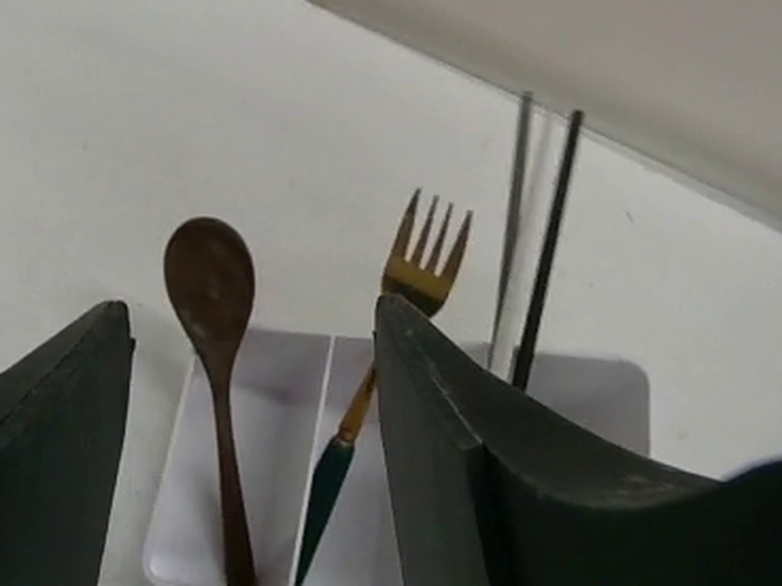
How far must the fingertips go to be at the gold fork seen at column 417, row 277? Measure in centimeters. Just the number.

27.4

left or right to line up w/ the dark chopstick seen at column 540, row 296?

right

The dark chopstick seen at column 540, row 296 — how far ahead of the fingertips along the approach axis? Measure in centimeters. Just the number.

15.6

